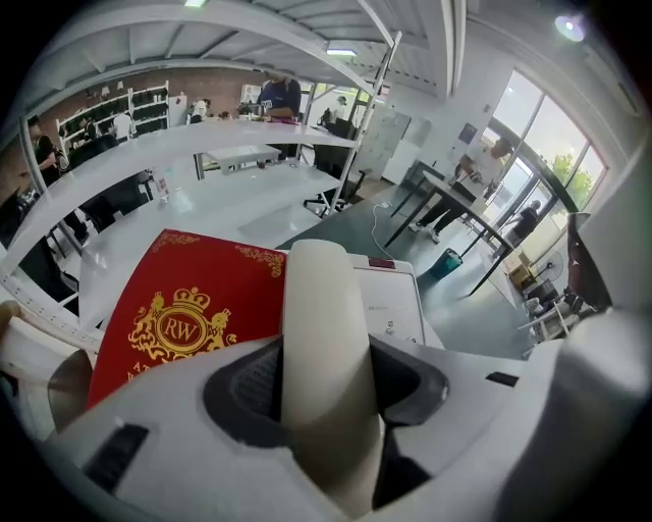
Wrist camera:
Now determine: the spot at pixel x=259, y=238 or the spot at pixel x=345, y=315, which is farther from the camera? spot at pixel x=259, y=238
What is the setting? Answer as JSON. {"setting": "indoor workshop or office"}
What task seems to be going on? Gripping a long, pale, rounded object
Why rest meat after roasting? Resting lets the meat hold on to more of its juices when it is cut.
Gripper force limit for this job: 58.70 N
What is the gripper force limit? 58.70 N
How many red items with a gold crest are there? There is one red item with a gold crest.
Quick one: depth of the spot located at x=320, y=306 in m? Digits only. 0.081
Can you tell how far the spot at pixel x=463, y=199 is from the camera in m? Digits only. 1.164
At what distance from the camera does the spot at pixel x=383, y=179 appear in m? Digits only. 3.552
